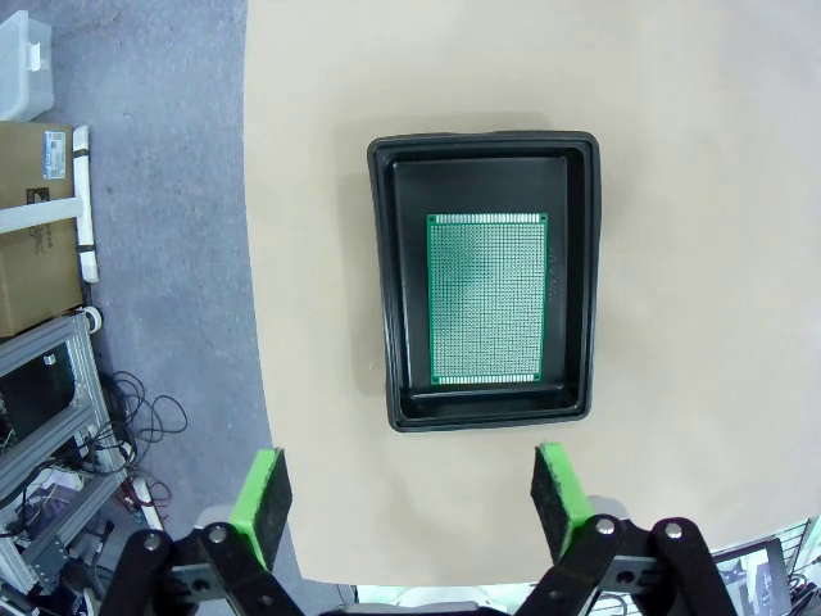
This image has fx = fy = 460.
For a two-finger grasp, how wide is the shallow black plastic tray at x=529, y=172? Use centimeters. 13.5 cm
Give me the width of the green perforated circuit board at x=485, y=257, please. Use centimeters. 7.9 cm
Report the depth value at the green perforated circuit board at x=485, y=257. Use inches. 11.9 in
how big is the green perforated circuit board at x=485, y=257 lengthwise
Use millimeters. 118 mm
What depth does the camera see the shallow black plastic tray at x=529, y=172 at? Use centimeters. 28.4 cm
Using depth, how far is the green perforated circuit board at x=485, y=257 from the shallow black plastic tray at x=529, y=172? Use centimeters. 6.3 cm
